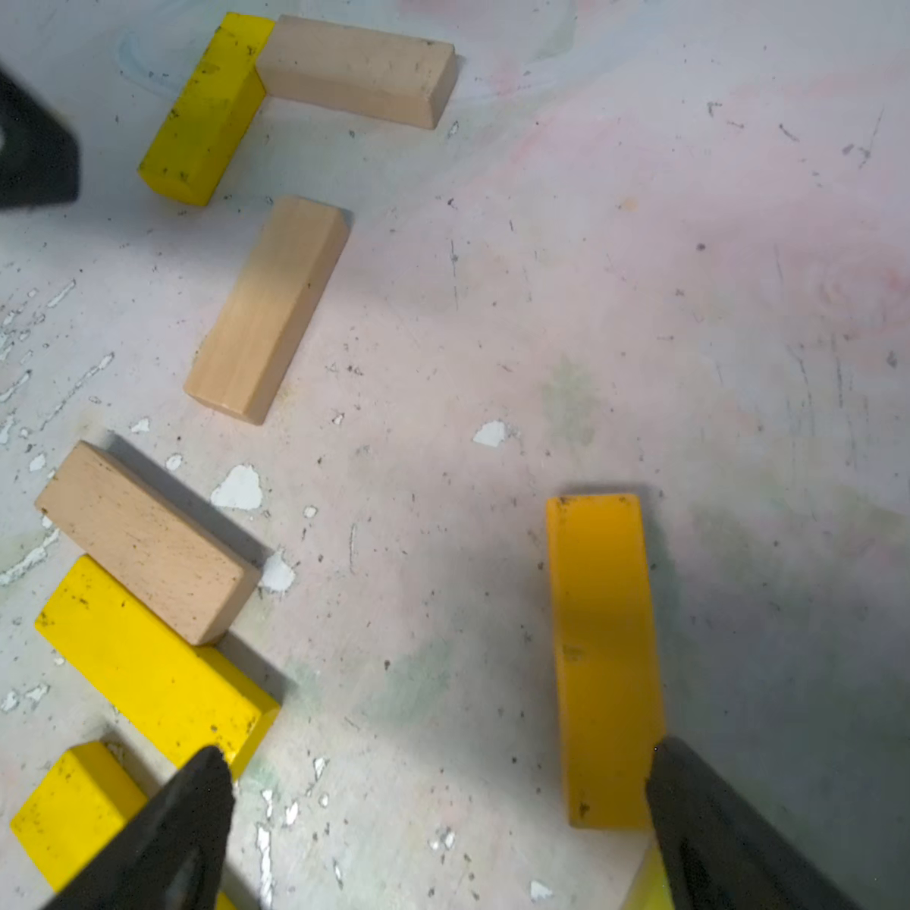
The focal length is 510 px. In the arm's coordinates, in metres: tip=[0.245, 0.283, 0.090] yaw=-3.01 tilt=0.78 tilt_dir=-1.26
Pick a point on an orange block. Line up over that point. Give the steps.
Orange block: at (607, 661)
Spot straight below the gripper: (468, 708)
Gap right in the image ≈ 0.044 m
Gap up in the image ≈ 0.015 m
Image right, in the arm's axes = (cos(yaw), sin(yaw)) = (cos(-3.01), sin(-3.01)) = (-0.991, -0.131)
Image up, in the arm's axes = (-sin(yaw), cos(yaw)) = (0.131, -0.991)
Move = gap right × image right + gap up × image up = 0.044 × (-0.991, -0.131) + 0.015 × (0.131, -0.991) = (-0.042, -0.021) m
Goal = tip + move = (0.245, 0.283) + (-0.042, -0.021) = (0.203, 0.262) m
Length of the move = √((-0.042)² + (-0.021)²) = 0.047 m
Lined up before moving (within 0.02 m)? 0.047 ≥ 0.02, so no
